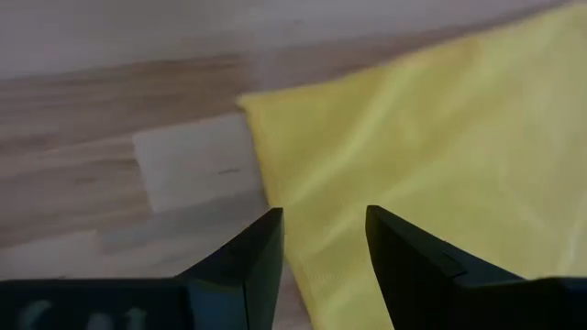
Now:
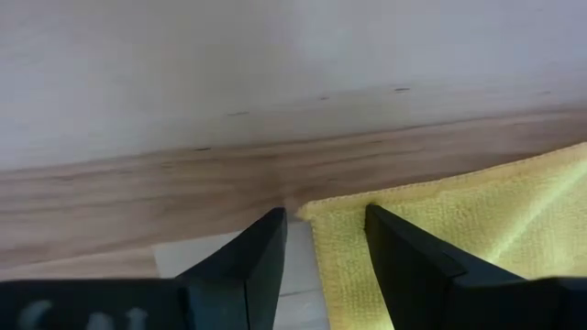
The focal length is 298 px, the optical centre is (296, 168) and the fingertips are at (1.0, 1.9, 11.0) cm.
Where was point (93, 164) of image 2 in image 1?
[88, 72]
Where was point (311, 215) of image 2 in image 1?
[244, 106]
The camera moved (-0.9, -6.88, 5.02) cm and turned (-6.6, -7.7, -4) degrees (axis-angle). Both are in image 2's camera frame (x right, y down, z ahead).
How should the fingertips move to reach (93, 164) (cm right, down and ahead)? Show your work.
In image 1: (88, 72)
Lens distortion: small
Corrected for the turn = (88, 72) rotated by (6.6, 7.7, 4) degrees = (143, 29)
Shift in y = 29 - 164 = -135 px
Pixels from centre = 29 - 168 = -139 px
Depth = (focal length × move down - pixels from centre × move ahead) / shift = (298 × (-6.88) - (-139) × 5.02) / (-135) = (-2050.24 - (-697.78)) / (-135) = -1352.46 / (-135) = 10.0 cm
Right of the camera = (x - centre x) × depth / focal length = (93 - 296) × 10.0 / 298 = -6.8 cm
Down from the camera = (y - centre y) × depth / focal length = (164 - 168) × 10.0 / 298 = -0.1 cm
Offset = (right, down, depth) - fingertips = (-6.8, -0.1, 10.0) - (1.0, 1.9, 11.0) = (-7.8, -2.0, -1.0) cm
Between the fingers? no
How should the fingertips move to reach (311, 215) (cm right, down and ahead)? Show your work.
In image 1: (244, 106)
Lens distortion: small
Corrected for the turn = (244, 106) rotated by (6.6, 7.7, 4) degrees = (289, 68)
Shift in y = 68 - 215 = -147 px
Pixels from centre = 68 - 168 = -100 px
Depth = (focal length × move down - pixels from centre × move ahead) / shift = (298 × (-6.88) - (-100) × 5.02) / (-147) = (-2050.24 - (-502)) / (-147) = -1548.24 / (-147) = 10.5 cm
Right of the camera = (x - centre x) × depth / focal length = (311 - 296) × 10.5 / 298 = 0.5 cm
Down from the camera = (y - centre y) × depth / focal length = (215 - 168) × 10.5 / 298 = 1.7 cm
Offset = (right, down, depth) - fingertips = (0.5, 1.7, 10.5) - (1.0, 1.9, 11.0) = (-0.5, -0.2, -0.5) cm
Between the fingers? yes
